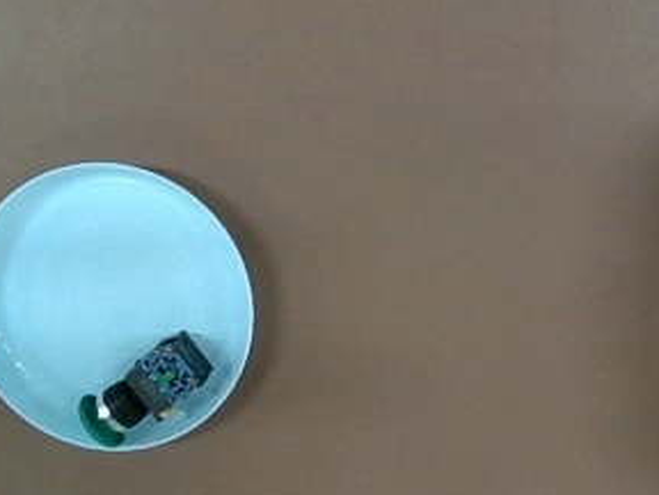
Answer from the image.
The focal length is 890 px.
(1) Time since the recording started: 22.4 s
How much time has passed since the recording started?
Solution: 22.4 seconds
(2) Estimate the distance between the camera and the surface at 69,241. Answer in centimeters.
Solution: Approx. 58.3 cm.
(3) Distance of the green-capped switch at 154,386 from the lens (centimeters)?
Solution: Approx. 55.9 cm.
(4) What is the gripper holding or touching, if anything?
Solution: No gripper is visible in the photo, and nothing is seen being held or touched.
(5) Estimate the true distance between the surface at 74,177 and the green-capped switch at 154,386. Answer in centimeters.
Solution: Approx. 13.9 cm.
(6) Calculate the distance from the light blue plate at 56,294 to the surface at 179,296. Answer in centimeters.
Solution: Approx. 8.1 cm.
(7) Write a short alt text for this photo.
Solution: A push-button switch with a green cap lies on a round pale blue plate on a plain brown surface.
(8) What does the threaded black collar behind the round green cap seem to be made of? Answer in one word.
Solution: Plastic
